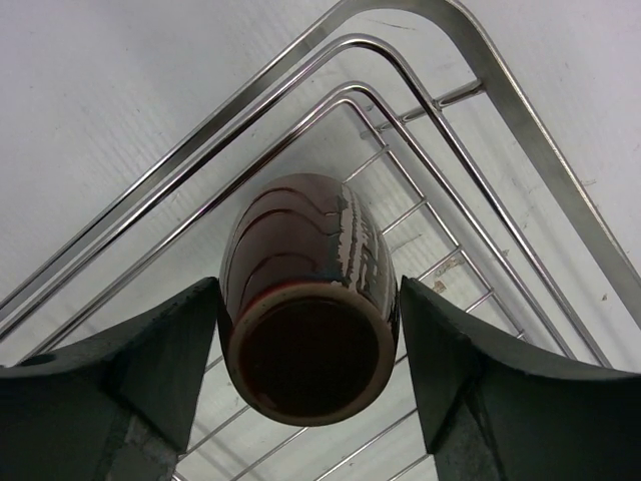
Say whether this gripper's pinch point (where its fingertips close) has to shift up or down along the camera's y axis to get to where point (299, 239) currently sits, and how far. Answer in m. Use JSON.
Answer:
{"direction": "up", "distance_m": 0.025}

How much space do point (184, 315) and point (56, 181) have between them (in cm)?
12.9

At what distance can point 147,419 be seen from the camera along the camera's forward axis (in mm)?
91

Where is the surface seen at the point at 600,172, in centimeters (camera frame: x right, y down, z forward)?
(14.3, -3.7, 20.2)

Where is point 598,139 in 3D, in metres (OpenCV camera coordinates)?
(0.139, -0.053, 0.198)

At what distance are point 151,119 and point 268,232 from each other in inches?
4.35

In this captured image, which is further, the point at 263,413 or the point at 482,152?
the point at 482,152

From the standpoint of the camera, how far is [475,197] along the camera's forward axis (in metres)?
0.202

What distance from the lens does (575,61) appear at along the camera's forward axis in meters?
0.188

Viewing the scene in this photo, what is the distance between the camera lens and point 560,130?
0.643 feet

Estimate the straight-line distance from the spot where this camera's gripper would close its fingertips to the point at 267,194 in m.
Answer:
0.046

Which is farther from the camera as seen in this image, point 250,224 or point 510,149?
point 510,149

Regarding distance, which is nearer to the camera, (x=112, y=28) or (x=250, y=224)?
(x=250, y=224)

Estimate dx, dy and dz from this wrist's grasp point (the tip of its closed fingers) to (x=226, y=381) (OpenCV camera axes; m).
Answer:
(-0.049, 0.054, 0.074)

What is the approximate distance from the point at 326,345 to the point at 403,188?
12.1 cm

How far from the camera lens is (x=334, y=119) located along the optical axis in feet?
0.621

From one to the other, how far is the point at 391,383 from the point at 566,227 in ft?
0.426

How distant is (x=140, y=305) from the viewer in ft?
0.684

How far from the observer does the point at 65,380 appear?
0.063 meters

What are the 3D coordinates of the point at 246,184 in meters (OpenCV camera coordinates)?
(-0.040, -0.029, 0.195)

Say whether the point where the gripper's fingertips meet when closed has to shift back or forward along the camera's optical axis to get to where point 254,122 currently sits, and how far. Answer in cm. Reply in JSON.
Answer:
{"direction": "forward", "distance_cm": 3.9}

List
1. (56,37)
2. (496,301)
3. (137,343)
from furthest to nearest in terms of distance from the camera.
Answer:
1. (496,301)
2. (56,37)
3. (137,343)

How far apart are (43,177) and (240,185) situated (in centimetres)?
9.7

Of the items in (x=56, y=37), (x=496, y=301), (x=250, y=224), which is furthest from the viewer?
(x=496, y=301)

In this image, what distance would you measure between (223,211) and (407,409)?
15.7cm

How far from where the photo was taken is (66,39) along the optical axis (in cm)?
17.5

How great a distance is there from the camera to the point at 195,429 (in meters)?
0.230
